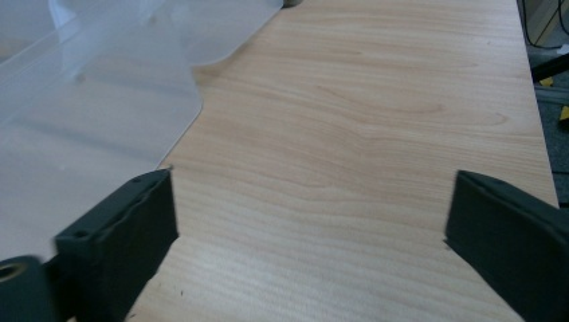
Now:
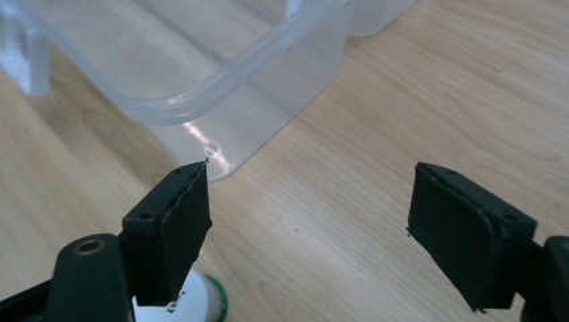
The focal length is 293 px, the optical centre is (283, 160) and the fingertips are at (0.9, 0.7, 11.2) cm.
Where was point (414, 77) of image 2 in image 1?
[281, 83]
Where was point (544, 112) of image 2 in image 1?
[412, 72]
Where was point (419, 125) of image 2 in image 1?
[298, 124]
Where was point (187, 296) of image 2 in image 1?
out of view
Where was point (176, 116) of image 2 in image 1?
out of view
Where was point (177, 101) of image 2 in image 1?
out of view
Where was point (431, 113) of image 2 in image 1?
[307, 109]
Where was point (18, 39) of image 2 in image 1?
out of view
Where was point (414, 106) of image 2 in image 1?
[288, 109]
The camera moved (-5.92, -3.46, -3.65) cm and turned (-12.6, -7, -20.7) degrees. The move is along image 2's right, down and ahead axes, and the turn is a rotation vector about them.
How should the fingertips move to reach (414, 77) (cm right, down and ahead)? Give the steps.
Match in image 1: (281, 83)
Lens distortion: small
Without the rotation = (281, 83) rotated by (12.6, 7, 20.7) degrees = (360, 20)
Shift in y = 20 − 77 = -57 px
Pixels from centre = 20 − 160 = -140 px
Depth = (focal length × move down − pixels from centre × move ahead) ÷ shift = (293 × (-3.46) − (-140) × (-3.65)) ÷ (-57) = (-1013.78 − 511) ÷ (-57) = -1524.78 ÷ (-57) = 26.8 cm
Right of the camera = (x − centre x) × depth ÷ focal length = (414 − 283) × 26.8 ÷ 293 = 12.0 cm
Down from the camera = (y − centre y) × depth ÷ focal length = (77 − 160) × 26.8 ÷ 293 = -7.6 cm
From the fingertips = (right, down, depth) − fingertips = (12.0, -7.6, 26.8) − (0.9, 0.7, 11.2) = (11.1, -8.3, 15.6) cm
Between the fingers? no
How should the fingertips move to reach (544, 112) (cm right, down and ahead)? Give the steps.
Match in image 1: (412, 72)
Lens distortion: small
Without the rotation = (412, 72) rotated by (12.6, 7, 20.7) degrees = (509, 56)
Shift in y = 56 − 112 = -56 px
Pixels from centre = 56 − 160 = -104 px
Depth = (focal length × move down − pixels from centre × move ahead) ÷ shift = (293 × (-3.46) − (-104) × (-3.65)) ÷ (-56) = (-1013.78 − 379.6) ÷ (-56) = -1393.38 ÷ (-56) = 24.9 cm
Right of the camera ≈ 22.4 cm
Down from the camera ≈ -4.2 cm
From the fingertips = (right, down, depth) − fingertips = (22.4, -4.2, 24.9) − (0.9, 0.7, 11.2) = (21.5, -4.9, 13.7) cm
Between the fingers? no
